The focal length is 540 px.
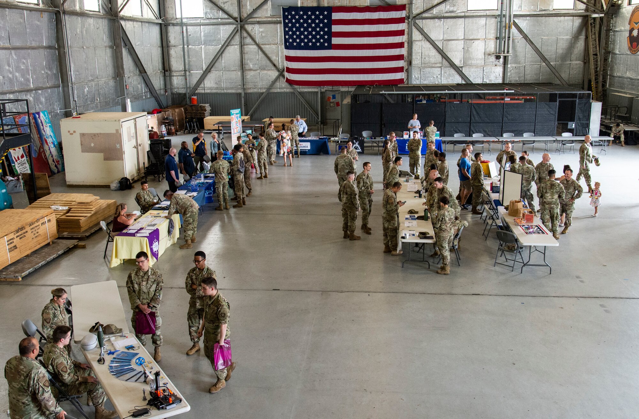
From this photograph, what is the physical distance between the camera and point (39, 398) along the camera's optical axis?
5.33 metres

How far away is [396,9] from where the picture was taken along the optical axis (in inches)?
949

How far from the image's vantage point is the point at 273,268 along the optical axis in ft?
34.4

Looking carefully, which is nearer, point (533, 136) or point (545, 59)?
point (533, 136)

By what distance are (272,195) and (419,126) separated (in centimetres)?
779

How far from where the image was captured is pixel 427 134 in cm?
1797

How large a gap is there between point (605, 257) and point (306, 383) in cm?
711

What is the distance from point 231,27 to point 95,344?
80.2 feet

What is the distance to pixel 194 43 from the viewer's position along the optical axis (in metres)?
28.5

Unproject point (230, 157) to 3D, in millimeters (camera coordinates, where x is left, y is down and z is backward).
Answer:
(2845, -1661, -17328)

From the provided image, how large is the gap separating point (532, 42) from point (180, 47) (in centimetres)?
1782

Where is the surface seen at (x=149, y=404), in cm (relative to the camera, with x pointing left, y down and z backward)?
(166, 190, -527)

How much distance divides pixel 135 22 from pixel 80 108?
6.61 meters

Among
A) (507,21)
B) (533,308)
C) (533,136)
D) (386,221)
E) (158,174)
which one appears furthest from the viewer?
(507,21)

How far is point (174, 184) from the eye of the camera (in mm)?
14445

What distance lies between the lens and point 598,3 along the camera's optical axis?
25.4m

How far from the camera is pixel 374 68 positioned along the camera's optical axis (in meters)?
24.5

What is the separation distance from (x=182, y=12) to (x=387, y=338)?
2493cm

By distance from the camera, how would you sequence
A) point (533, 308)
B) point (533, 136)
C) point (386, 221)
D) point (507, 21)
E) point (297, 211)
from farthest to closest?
point (507, 21), point (533, 136), point (297, 211), point (386, 221), point (533, 308)

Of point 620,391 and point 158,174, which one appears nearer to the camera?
point 620,391

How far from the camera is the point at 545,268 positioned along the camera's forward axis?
33.5 feet

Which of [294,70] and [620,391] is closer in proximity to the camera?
[620,391]

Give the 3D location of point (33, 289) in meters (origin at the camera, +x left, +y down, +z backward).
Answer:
(5.09, 1.43, -9.61)
